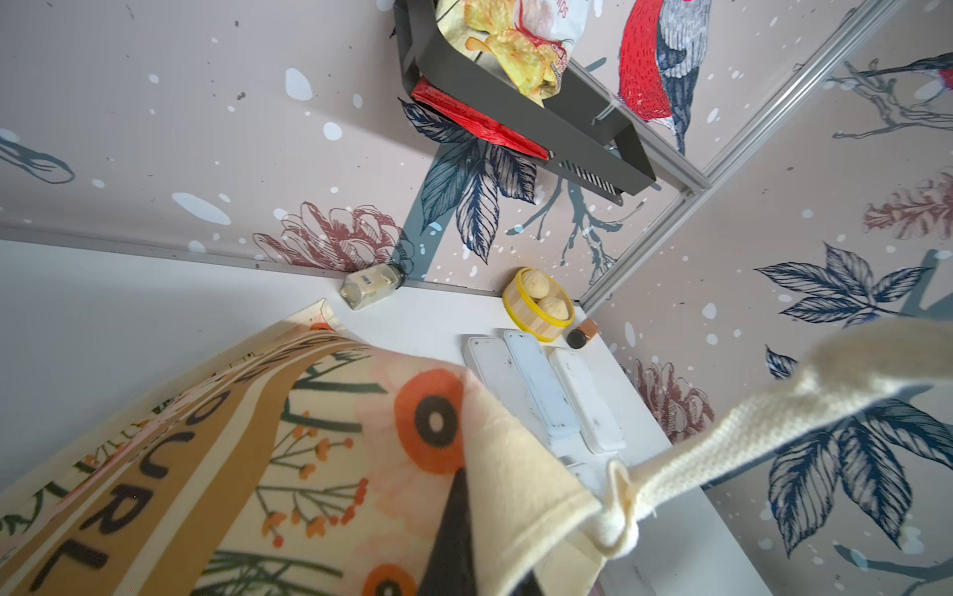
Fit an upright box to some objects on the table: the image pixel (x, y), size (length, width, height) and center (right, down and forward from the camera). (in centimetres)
1. small glass bottle: [360, 289], [9.7, 4.9, 4.4], [-17.1, -1.6, 55.6] cm

